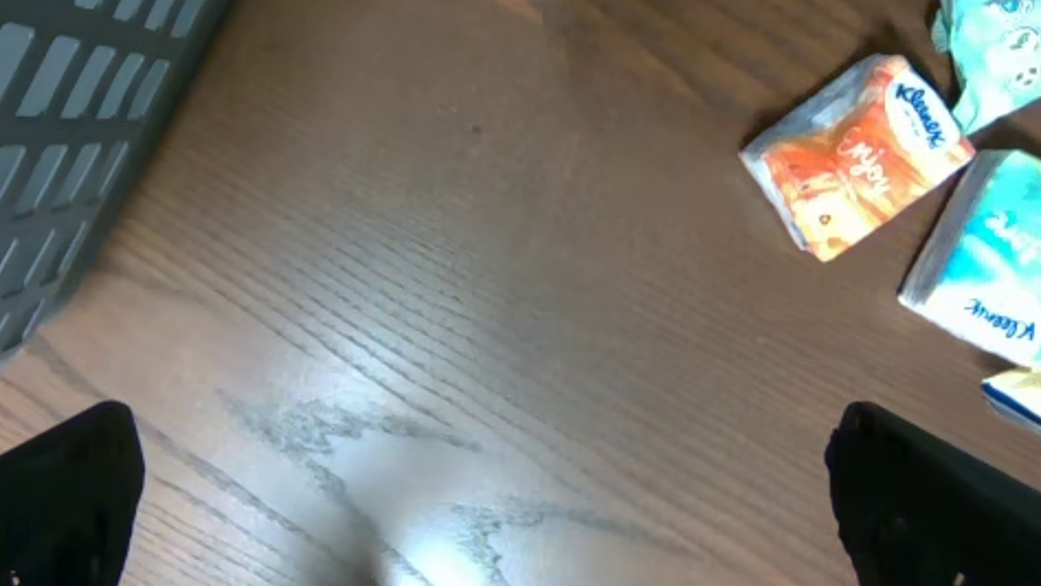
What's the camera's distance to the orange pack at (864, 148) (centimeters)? Close to 27.4 cm.
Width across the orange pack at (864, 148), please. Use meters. roughly 0.075 m
